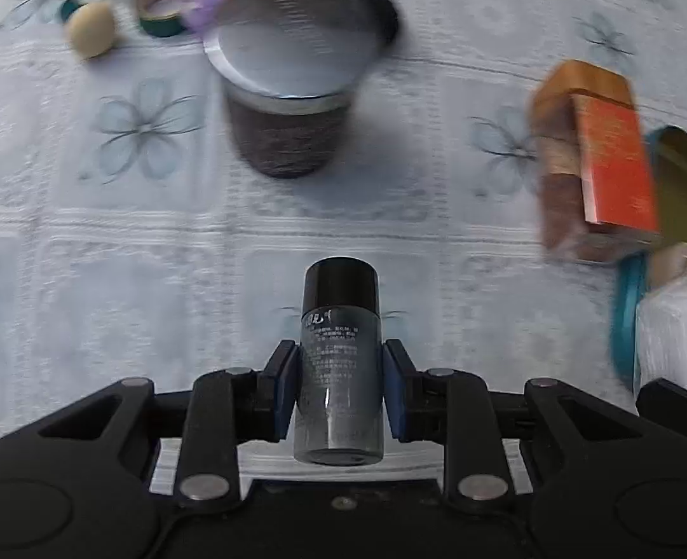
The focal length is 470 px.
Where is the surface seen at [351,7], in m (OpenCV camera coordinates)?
(0.004, -0.128, 0.199)

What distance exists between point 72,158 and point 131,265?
0.275ft

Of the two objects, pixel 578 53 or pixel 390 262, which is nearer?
pixel 390 262

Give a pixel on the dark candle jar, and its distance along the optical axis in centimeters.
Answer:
(288,73), 18.7 centimeters

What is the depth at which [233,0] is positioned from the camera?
192 millimetres

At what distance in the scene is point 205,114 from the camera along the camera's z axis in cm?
27.6

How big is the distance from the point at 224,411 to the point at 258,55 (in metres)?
0.16

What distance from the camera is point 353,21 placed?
0.649 ft

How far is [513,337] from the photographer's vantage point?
0.28m

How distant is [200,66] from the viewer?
282 millimetres

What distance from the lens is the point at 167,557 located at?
0.160ft

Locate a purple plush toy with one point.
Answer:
(215,0)

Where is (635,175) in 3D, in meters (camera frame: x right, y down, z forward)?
(0.176, -0.059, 0.242)

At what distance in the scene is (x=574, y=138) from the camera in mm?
253

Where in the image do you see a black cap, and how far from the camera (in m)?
(341, 285), 0.151 m

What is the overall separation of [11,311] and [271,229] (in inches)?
6.62

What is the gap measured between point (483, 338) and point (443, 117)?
0.481 feet

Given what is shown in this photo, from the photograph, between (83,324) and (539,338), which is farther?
(539,338)

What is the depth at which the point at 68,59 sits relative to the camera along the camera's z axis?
26.9 centimetres

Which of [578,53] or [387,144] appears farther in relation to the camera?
[578,53]
